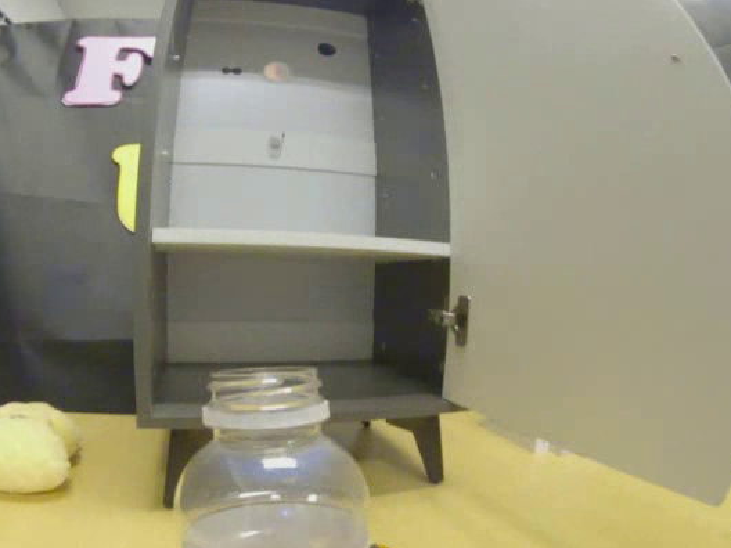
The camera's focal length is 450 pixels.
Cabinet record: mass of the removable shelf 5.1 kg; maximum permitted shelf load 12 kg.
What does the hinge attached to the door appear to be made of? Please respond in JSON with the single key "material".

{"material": "metal"}

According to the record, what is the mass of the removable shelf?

The mass of the removable shelf is 5.1 kg.

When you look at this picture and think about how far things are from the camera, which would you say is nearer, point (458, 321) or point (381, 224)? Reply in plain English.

Point (458, 321) is closest.

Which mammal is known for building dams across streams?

The beaver

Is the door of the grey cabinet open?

Yes, the door of the cabinet is open.

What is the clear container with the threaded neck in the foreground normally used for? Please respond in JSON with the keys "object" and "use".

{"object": "clear bottle", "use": "holding liquids"}

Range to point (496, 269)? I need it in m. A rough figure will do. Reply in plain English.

Around 0.46 m.

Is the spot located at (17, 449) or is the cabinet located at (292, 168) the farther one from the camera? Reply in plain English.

I'd go with the cabinet.

